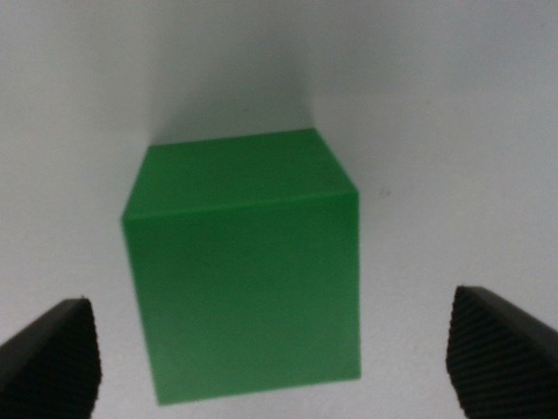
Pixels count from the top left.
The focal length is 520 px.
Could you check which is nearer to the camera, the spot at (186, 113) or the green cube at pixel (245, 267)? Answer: the green cube at pixel (245, 267)
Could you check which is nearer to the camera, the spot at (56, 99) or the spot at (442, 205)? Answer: the spot at (56, 99)
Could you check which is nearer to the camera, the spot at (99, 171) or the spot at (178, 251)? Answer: the spot at (178, 251)
